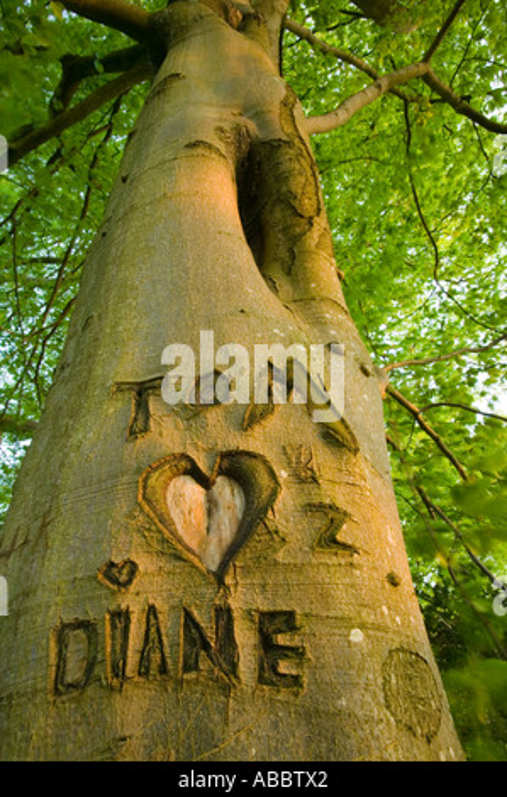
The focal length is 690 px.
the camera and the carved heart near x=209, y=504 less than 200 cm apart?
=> Yes.
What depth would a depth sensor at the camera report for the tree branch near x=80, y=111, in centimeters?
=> About 292.9 cm.
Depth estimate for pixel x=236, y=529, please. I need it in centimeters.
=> About 108.4 cm.
